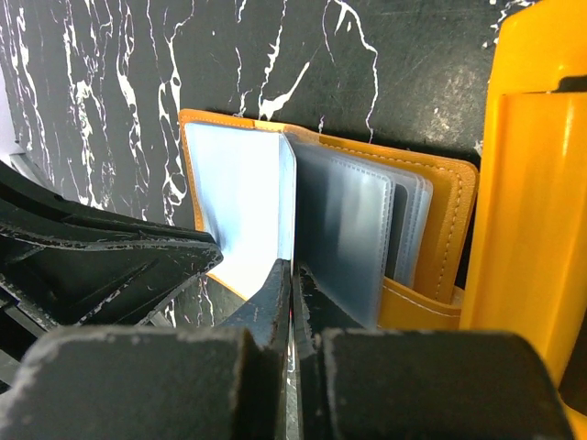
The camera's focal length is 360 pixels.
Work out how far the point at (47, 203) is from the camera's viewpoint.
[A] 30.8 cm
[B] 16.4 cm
[B]
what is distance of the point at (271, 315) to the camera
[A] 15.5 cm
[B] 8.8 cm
[B]
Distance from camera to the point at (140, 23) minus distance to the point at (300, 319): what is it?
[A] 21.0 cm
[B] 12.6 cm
[B]
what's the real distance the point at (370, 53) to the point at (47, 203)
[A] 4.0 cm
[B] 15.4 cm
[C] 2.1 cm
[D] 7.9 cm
[B]
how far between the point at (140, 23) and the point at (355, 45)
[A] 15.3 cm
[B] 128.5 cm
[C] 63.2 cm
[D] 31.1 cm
[A]
